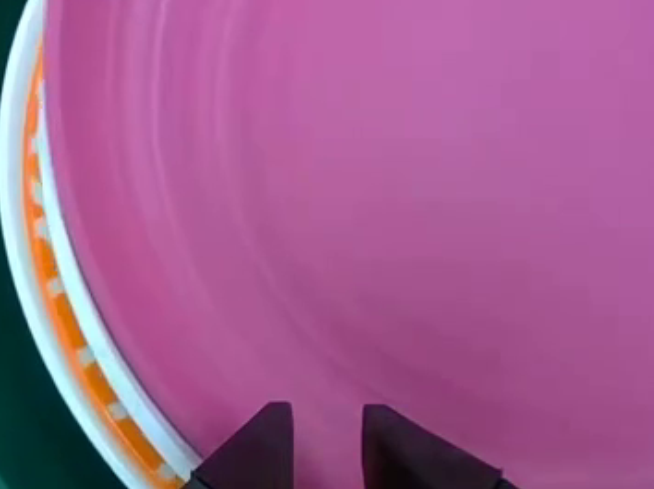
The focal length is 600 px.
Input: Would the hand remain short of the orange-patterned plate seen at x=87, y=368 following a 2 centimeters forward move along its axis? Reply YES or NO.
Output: NO
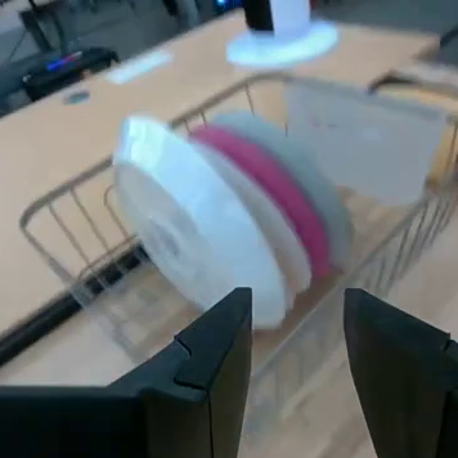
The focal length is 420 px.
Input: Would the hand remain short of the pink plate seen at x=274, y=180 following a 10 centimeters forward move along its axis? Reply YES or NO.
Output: YES
